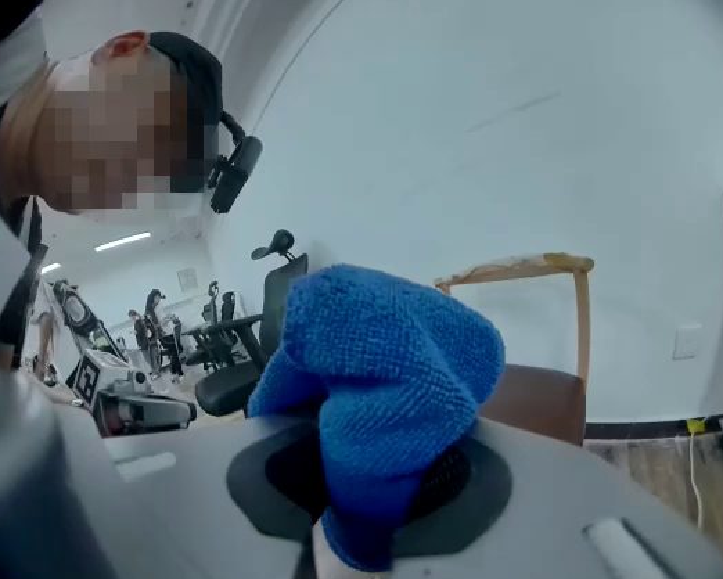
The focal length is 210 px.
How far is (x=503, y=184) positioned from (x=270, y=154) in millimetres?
1505

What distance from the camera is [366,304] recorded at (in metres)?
0.055

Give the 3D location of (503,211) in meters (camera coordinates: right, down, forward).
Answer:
(0.405, -0.232, 0.512)

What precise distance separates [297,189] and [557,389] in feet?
4.787

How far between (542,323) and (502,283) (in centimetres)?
17.7

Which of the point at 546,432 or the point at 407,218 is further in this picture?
the point at 407,218

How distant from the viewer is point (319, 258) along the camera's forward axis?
1.222 m

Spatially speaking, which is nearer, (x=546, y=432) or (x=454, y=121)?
(x=546, y=432)

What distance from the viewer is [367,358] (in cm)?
5.2

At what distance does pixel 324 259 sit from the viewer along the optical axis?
1.185m

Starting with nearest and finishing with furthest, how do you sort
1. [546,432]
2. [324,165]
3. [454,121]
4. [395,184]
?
[546,432] → [454,121] → [395,184] → [324,165]

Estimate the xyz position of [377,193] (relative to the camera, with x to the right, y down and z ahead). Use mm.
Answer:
(61, -391, 810)

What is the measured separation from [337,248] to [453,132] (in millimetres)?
736

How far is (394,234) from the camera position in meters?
0.813

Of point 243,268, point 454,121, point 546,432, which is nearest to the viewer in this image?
point 546,432

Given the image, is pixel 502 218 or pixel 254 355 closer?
pixel 502 218

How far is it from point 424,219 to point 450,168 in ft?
0.631

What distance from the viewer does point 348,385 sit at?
0.055 metres

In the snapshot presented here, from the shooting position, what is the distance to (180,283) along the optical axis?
13.125ft

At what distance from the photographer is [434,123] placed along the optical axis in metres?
0.565

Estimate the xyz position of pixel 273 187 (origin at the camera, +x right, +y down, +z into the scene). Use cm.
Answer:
(-64.3, -74.2, 140.3)

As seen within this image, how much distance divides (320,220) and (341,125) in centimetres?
49.0

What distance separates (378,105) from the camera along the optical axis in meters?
0.675
